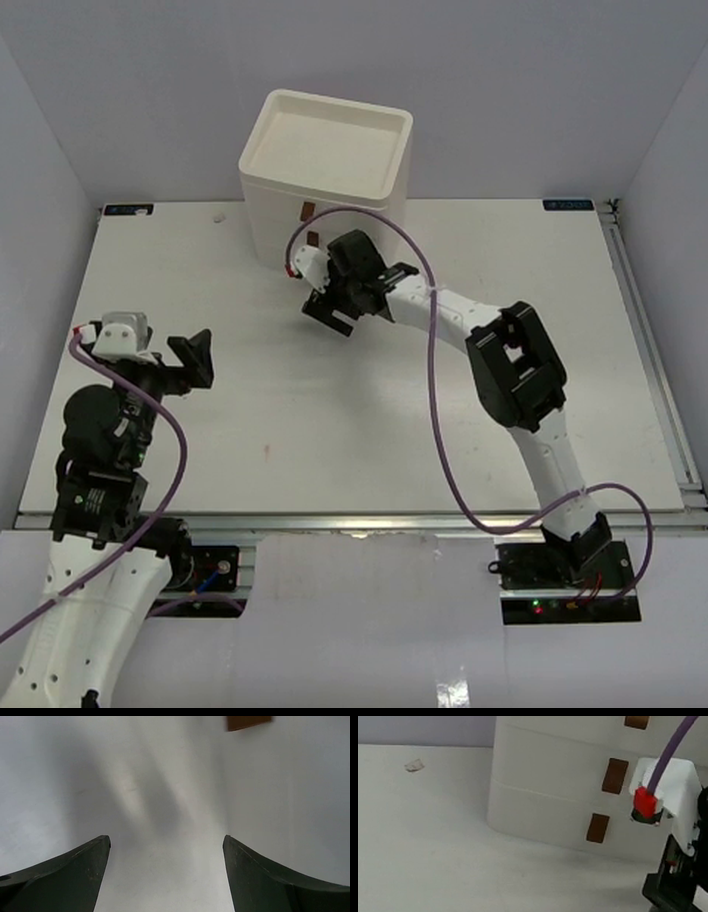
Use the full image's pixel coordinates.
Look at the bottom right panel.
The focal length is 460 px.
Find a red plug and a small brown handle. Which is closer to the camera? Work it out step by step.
Red plug: pixel (645, 805), depth ≈ 35.0 cm
Small brown handle: pixel (616, 776), depth ≈ 48.1 cm
Comparison: 35.0 < 48.1
Answer: red plug
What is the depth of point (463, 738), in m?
0.69
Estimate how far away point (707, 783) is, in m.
0.48
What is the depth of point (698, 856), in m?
0.40
